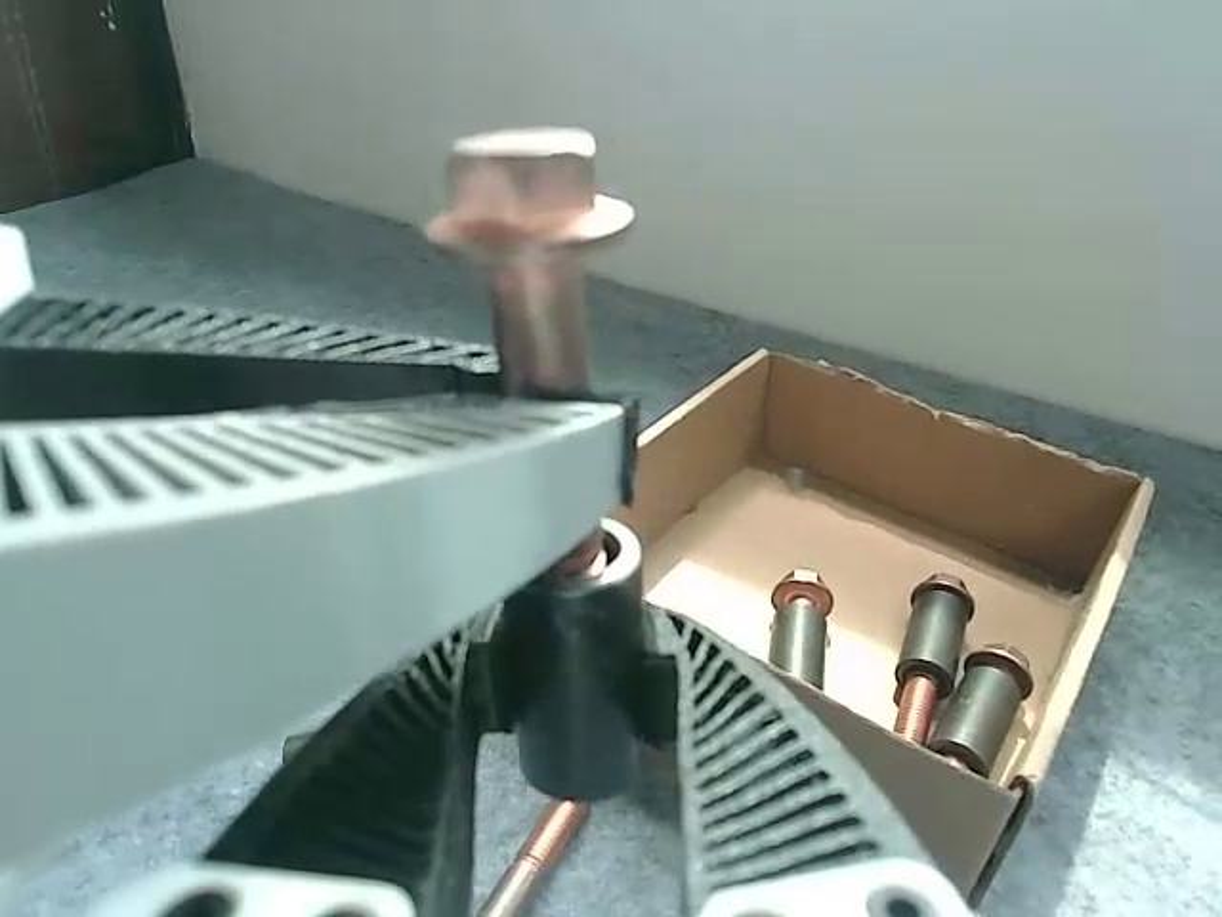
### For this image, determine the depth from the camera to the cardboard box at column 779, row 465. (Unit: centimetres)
about 37.3cm

